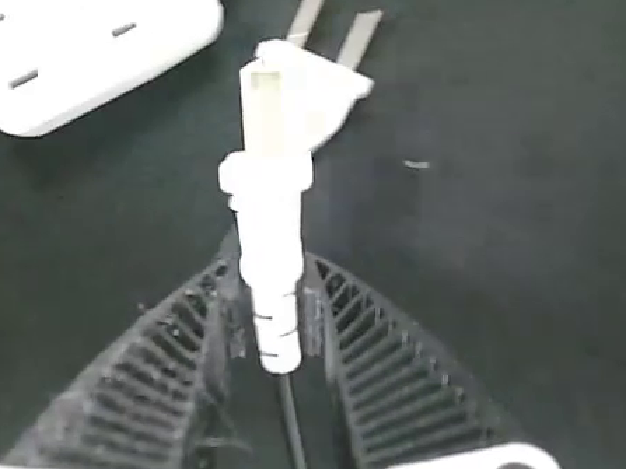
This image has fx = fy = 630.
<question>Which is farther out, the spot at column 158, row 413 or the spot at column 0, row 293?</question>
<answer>It would be the spot at column 0, row 293.</answer>
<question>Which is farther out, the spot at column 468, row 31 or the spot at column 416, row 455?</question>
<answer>It would be the spot at column 468, row 31.</answer>
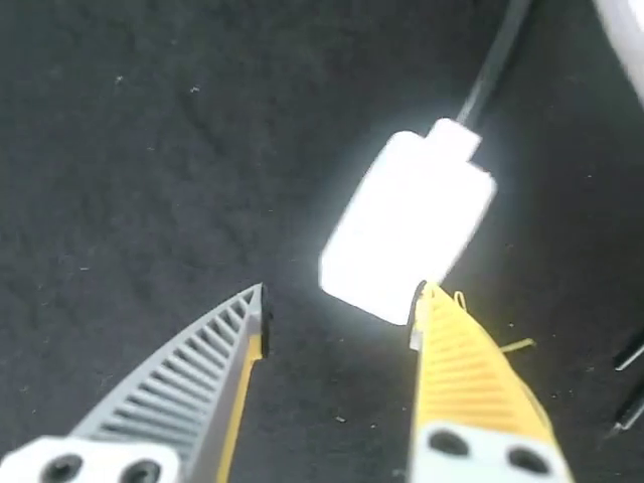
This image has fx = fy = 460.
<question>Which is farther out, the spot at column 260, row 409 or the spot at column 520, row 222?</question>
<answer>It would be the spot at column 260, row 409.</answer>
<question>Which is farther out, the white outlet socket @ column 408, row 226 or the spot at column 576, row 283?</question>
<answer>It would be the spot at column 576, row 283.</answer>
